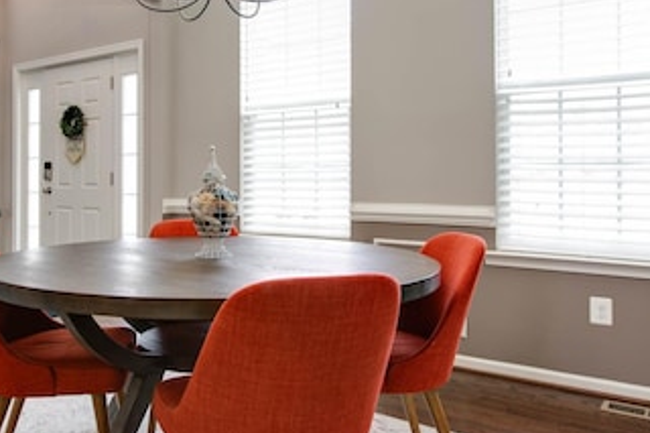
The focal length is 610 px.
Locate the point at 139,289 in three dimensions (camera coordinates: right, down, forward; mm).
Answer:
(-443, 172, 1423)

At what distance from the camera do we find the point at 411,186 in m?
3.50

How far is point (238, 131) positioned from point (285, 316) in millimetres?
3001

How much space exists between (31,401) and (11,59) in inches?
155

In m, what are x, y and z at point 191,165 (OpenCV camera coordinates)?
(-0.96, -0.37, 4.28)

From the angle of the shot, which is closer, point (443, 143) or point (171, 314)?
point (171, 314)

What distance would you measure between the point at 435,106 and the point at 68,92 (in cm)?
329

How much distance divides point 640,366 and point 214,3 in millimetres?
3196

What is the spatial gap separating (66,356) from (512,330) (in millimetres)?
2292

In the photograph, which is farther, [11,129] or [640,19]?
[11,129]

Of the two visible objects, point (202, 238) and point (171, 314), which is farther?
point (202, 238)

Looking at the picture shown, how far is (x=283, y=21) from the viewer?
3889mm

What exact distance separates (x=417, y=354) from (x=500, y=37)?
6.51 ft

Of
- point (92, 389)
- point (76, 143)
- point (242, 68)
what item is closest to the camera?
point (92, 389)

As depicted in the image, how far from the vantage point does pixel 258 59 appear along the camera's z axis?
398cm

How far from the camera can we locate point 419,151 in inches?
136

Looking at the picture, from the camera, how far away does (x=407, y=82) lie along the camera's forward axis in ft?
11.4

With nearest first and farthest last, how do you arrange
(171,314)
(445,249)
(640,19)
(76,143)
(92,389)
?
(171,314) → (92,389) → (445,249) → (640,19) → (76,143)

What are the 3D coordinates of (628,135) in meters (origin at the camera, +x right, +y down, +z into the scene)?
(1.39, -0.39, 3.04)

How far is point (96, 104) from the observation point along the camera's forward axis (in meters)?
4.82

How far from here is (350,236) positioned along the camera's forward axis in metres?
3.72

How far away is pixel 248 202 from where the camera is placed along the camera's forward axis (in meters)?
4.11

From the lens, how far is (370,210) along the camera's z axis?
359 cm
